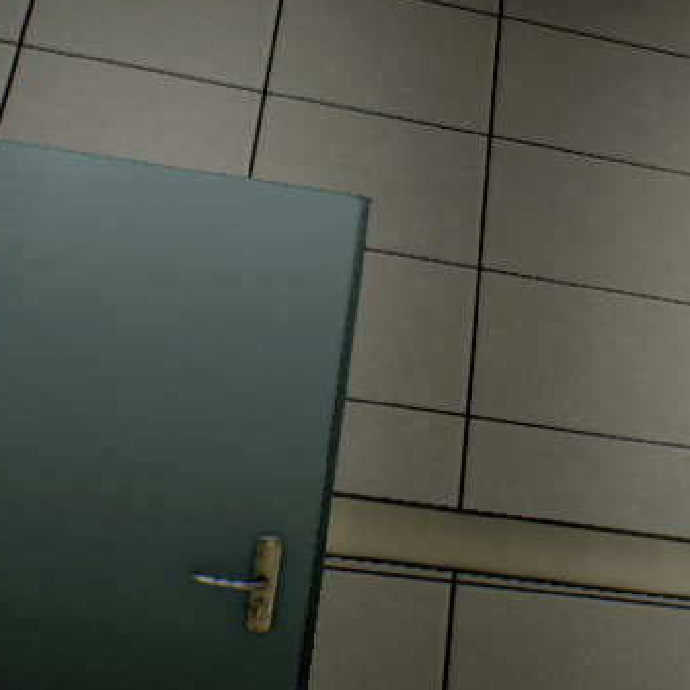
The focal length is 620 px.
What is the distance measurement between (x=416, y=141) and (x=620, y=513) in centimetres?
139

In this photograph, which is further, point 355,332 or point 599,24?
point 599,24

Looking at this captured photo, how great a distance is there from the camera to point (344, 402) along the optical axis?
72.8 inches

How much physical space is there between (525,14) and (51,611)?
96.2 inches

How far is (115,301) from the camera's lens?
1742 millimetres

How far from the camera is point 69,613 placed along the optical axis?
169cm

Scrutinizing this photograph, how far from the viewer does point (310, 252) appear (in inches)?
71.1

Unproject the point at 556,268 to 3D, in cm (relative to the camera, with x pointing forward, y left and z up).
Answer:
(217, -73, 28)

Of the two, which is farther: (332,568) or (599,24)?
(599,24)

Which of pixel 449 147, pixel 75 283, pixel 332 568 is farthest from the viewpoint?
pixel 449 147

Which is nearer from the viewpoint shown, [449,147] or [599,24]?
[449,147]

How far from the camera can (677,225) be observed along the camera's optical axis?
7.45ft

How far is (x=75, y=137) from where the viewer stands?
1.90 metres

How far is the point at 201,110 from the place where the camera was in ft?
6.48

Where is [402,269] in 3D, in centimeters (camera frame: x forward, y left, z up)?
(207, -19, 26)

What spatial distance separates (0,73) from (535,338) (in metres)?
1.96

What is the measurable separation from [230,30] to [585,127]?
1.33 meters

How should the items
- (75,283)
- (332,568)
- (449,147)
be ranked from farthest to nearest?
(449,147) > (332,568) > (75,283)

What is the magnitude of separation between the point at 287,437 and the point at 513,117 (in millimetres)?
1381

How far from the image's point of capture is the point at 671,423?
2217mm

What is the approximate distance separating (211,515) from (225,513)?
36 mm

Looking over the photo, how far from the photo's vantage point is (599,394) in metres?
2.17

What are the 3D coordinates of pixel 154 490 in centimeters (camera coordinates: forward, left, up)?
(172, 51, -37)
